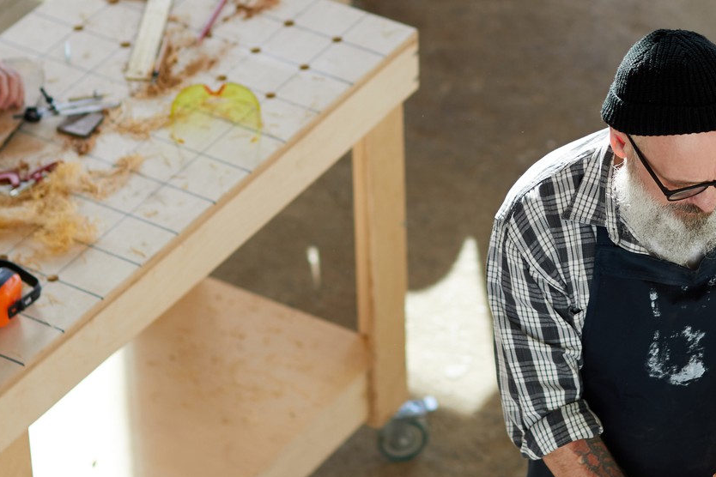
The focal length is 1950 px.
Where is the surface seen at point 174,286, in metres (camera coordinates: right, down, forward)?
(-0.30, 0.08, 3.23)

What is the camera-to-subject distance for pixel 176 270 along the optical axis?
3214mm

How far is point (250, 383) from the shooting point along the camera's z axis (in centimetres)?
393

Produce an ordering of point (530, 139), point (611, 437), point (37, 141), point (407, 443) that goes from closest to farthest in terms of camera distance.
point (611, 437) → point (37, 141) → point (407, 443) → point (530, 139)

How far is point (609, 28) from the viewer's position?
5.16 m

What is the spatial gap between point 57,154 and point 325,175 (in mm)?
1567

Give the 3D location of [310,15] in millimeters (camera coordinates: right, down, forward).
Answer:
(-90, -419, 3646)

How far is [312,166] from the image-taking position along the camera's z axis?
345 cm

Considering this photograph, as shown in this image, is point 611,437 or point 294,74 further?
point 294,74

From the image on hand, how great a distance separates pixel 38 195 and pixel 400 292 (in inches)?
35.9

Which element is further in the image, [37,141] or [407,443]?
[407,443]

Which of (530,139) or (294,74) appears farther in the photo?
(530,139)

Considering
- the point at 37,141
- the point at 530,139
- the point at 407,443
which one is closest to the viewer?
the point at 37,141

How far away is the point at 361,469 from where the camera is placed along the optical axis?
4056 millimetres

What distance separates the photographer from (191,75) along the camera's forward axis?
3498 millimetres

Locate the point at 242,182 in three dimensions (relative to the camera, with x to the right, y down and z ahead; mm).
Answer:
(-193, -95, 3282)

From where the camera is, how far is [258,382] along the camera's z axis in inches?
155

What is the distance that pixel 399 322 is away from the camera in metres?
3.93

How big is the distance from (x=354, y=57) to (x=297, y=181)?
276 millimetres

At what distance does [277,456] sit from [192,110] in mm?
735

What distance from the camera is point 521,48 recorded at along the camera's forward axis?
5122mm

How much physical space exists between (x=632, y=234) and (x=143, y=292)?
90 centimetres

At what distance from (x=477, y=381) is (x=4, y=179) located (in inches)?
52.1
